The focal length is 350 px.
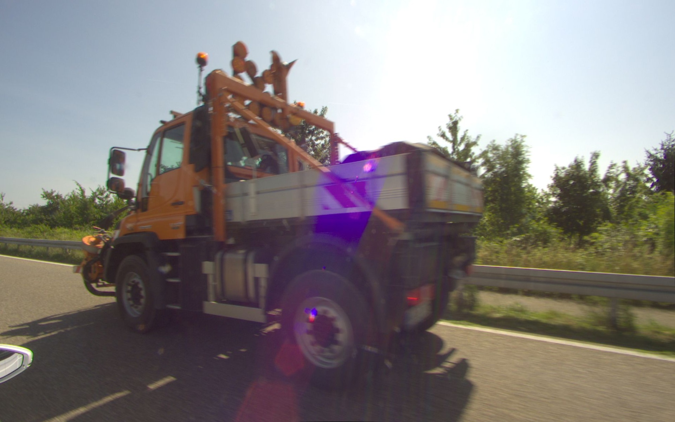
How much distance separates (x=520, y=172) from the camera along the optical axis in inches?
487

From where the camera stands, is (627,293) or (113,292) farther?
(113,292)

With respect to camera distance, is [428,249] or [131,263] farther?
[131,263]

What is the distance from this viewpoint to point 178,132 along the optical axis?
4.82 metres

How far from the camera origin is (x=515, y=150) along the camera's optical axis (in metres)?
12.4

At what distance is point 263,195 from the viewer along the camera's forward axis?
3445 mm

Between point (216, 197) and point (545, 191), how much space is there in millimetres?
15411

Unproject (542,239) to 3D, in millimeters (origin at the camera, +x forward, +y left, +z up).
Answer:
(10712, -6365, -651)

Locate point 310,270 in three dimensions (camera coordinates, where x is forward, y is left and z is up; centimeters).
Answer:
(404, 32, -60)

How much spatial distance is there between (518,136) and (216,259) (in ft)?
39.9

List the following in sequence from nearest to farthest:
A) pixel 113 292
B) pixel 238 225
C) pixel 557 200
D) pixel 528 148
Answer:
pixel 238 225 < pixel 113 292 < pixel 528 148 < pixel 557 200

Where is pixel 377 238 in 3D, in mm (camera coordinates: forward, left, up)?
(3301, -376, -192)

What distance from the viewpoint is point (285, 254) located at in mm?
3222

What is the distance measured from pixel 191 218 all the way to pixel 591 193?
1353cm

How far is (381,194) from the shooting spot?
2697mm

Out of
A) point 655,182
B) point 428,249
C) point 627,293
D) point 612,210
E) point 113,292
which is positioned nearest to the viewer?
point 428,249

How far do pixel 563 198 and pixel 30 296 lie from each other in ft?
52.0

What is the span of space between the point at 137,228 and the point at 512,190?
1326 cm

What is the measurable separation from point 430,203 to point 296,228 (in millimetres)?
1464

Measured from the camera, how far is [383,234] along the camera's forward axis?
3347 millimetres

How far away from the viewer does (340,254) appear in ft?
10.8

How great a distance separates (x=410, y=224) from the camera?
119 inches

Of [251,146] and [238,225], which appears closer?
[238,225]
